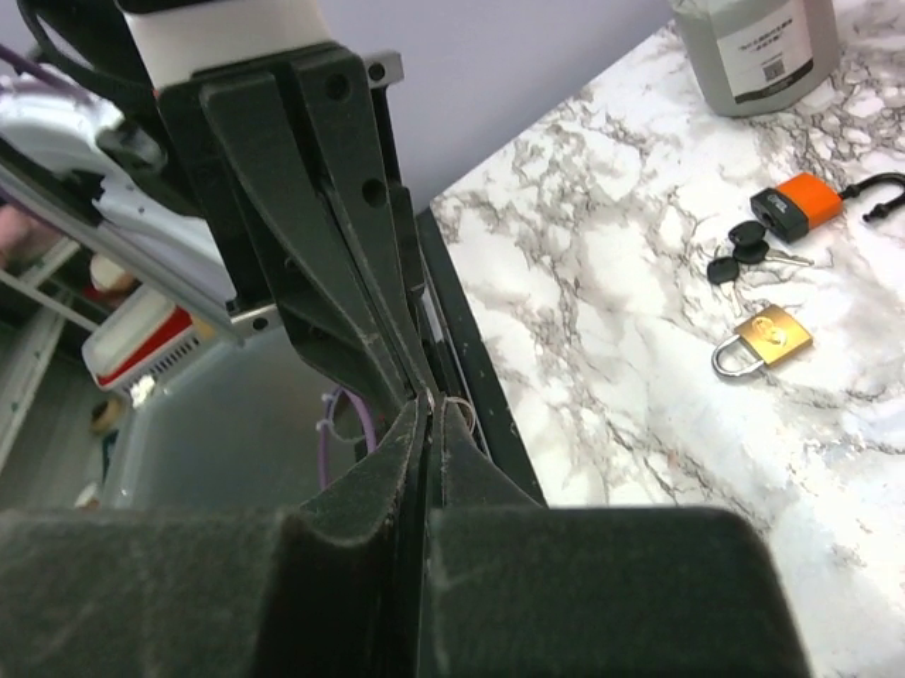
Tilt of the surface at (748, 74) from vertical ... 3 deg
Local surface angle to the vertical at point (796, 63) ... 2 deg
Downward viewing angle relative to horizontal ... 40 deg
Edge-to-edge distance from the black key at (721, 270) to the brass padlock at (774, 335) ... 4 cm
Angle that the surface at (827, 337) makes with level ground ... 0 deg
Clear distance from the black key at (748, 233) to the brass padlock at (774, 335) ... 6 cm
